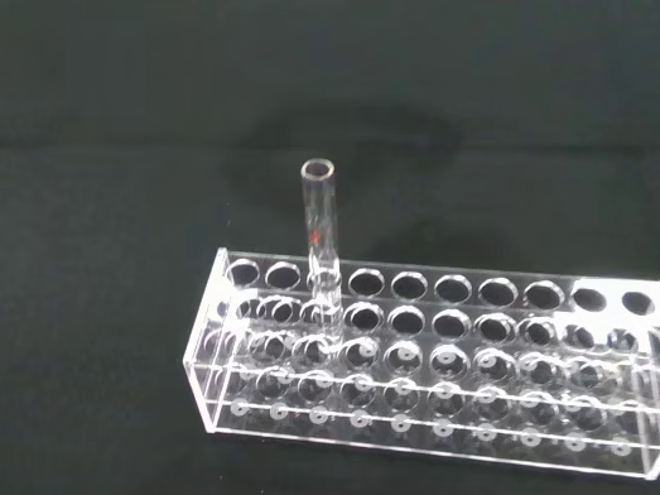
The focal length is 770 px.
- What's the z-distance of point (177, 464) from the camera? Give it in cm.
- Close to 43.8 cm.
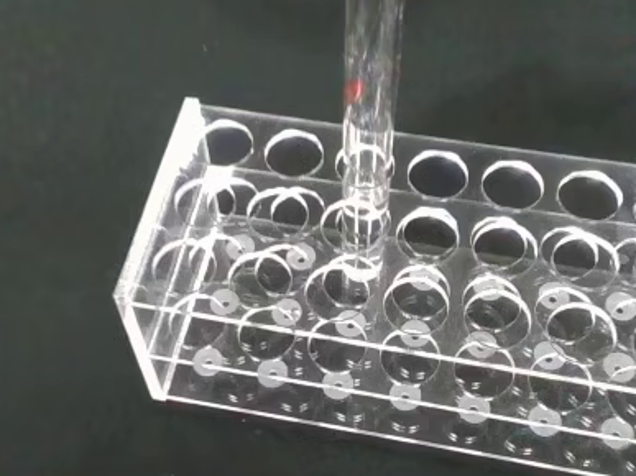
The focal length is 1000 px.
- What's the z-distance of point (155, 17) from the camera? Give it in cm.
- Close to 46.3 cm.
